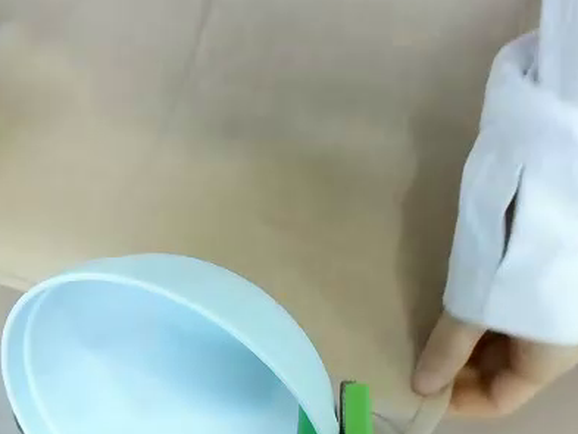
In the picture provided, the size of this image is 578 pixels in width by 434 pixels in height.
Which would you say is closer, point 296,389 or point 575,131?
point 296,389

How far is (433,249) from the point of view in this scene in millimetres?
327

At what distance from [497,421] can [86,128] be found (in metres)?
0.379

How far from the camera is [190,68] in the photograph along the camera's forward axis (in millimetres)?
351

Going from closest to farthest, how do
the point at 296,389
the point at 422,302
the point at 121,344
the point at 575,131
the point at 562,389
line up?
the point at 296,389, the point at 121,344, the point at 575,131, the point at 422,302, the point at 562,389

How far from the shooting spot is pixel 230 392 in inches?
6.61

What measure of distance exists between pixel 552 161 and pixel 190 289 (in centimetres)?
15.4

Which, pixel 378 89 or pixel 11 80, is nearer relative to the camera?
pixel 378 89

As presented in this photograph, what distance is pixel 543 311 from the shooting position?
0.222m

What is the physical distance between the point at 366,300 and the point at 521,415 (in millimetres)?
171

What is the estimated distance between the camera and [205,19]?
342mm

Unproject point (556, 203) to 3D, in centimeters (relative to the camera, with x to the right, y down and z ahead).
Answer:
(11.0, -0.7, 20.3)

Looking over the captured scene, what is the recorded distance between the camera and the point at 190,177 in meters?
0.356

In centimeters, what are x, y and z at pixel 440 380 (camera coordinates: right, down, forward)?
(7.9, 8.5, 26.2)

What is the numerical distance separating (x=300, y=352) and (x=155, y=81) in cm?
28.0

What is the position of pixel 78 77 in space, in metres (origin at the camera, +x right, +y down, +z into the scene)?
(-0.155, -0.105, 0.368)

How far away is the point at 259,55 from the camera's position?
0.337 metres

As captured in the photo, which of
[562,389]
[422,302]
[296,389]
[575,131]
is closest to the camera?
[296,389]

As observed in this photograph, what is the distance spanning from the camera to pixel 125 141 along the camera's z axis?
1.192ft

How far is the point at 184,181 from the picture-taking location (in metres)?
0.355

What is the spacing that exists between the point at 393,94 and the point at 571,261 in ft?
0.516

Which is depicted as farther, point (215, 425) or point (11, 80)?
point (11, 80)

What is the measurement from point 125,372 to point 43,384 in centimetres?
2.9
